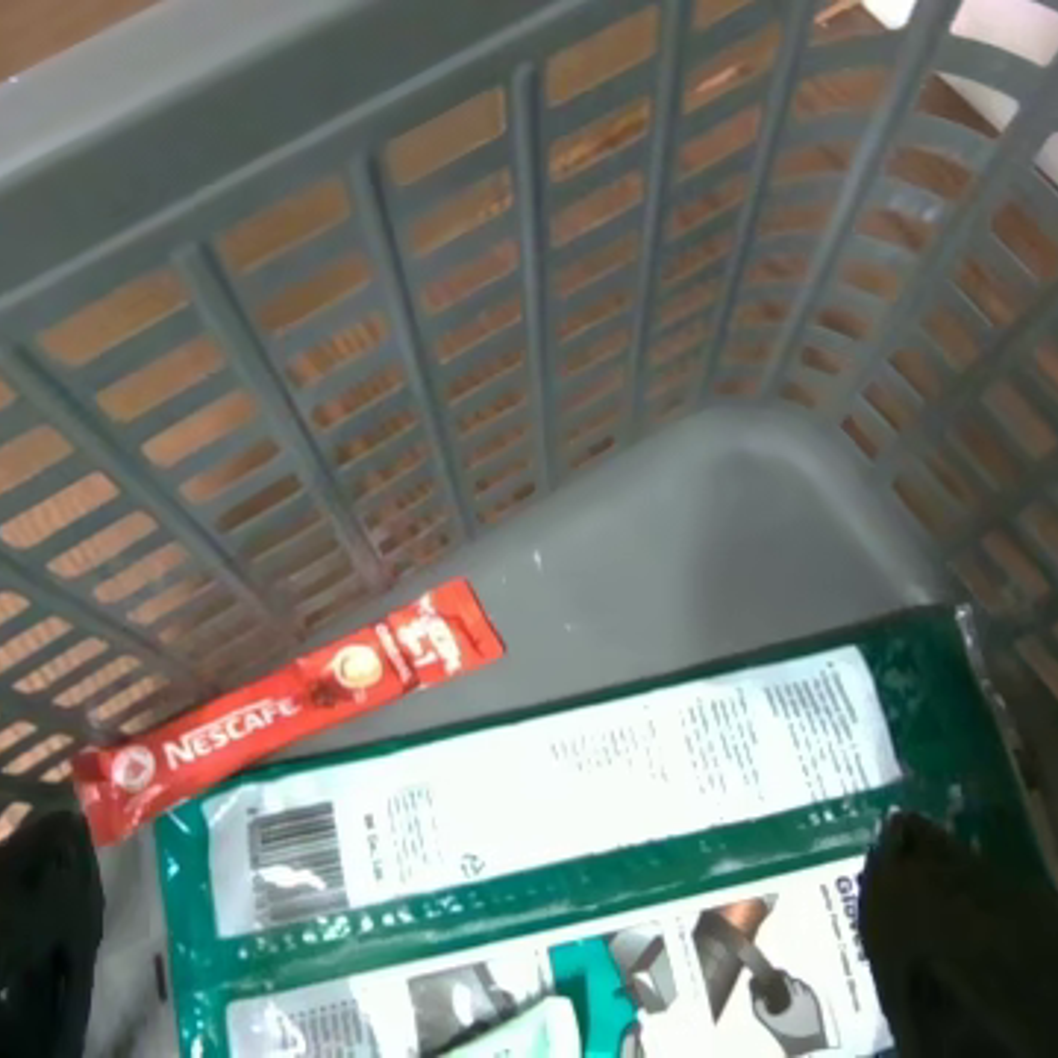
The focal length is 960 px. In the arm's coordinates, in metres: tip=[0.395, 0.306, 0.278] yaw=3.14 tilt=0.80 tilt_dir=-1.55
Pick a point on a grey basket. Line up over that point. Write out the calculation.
Grey basket: pixel (254, 304)
Where the gripper would land: (494, 866)
Error right in the picture ≈ -0.048 m
Error up in the picture ≈ 0.108 m
Picture right, in the arm's axes = (cos(yaw), sin(yaw)) = (cos(3.14), sin(3.14)) = (-1.000, 0.002)
Picture up, in the arm's axes = (-sin(yaw), cos(yaw)) = (-0.002, -1.000)
Move = error right · picture right + error up · picture up = -0.048 · (-1.000, 0.002) + 0.108 · (-0.002, -1.000) = (0.048, -0.108) m
Target = tip + move = (0.395, 0.306) + (0.048, -0.108) = (0.443, 0.198) m
Length of the move = √(0.048² + (-0.108)²) = 0.118 m
Lined up before moving (within 0.02 m)? 0.118 ≥ 0.02, so no
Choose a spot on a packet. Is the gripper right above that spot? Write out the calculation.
Packet: pixel (430, 642)
Where the gripper would land: (494, 866)
Error right in the picture ≈ -0.024 m
Error up in the picture ≈ 0.080 m
Picture right, in the arm's axes = (cos(yaw), sin(yaw)) = (cos(3.14), sin(3.14)) = (-1.000, 0.002)
Picture up, in the arm's axes = (-sin(yaw), cos(yaw)) = (-0.002, -1.000)
Move = error right · picture right + error up · picture up = -0.024 · (-1.000, 0.002) + 0.080 · (-0.002, -1.000) = (0.024, -0.080) m
Target = tip + move = (0.395, 0.306) + (0.024, -0.080) = (0.419, 0.226) m
Length of the move = √(0.024² + (-0.080)²) = 0.084 m
Lined up (within 0.02 m)? 0.084 ≥ 0.02, so no
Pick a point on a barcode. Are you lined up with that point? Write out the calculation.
Barcode: pixel (298, 891)
Where the gripper would land: (494, 866)
Error right in the picture ≈ -0.068 m
Error up in the picture ≈ -0.009 m
Picture right, in the arm's axes = (cos(yaw), sin(yaw)) = (cos(3.14), sin(3.14)) = (-1.000, 0.002)
Picture up, in the arm's axes = (-sin(yaw), cos(yaw)) = (-0.002, -1.000)
Move = error right · picture right + error up · picture up = -0.068 · (-1.000, 0.002) + (-0.009) · (-0.002, -1.000) = (0.068, 0.009) m
Target = tip + move = (0.395, 0.306) + (0.068, 0.009) = (0.463, 0.315) m
Length of the move = √(0.068² + 0.009²) = 0.069 m
Lined up (within 0.02 m)? 0.069 ≥ 0.02, so no
